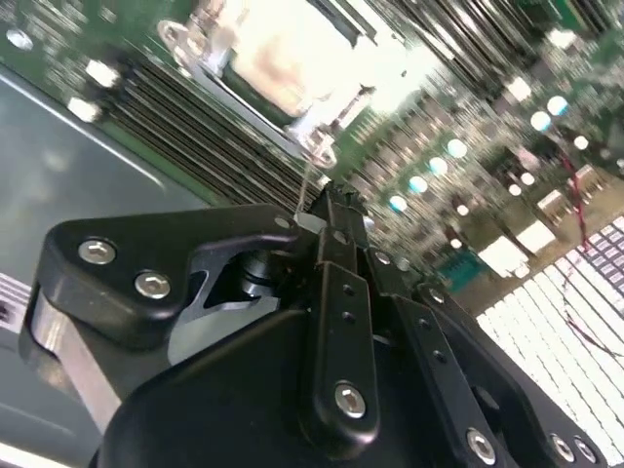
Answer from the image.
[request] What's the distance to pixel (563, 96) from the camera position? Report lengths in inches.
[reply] 7.4 in
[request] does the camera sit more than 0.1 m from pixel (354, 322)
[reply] no
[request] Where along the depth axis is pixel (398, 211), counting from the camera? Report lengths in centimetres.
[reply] 22.1 cm
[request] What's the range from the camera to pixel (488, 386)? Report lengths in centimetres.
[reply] 9.5 cm
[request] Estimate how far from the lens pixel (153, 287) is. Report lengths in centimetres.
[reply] 7.0 cm
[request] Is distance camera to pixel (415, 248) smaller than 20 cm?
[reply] no
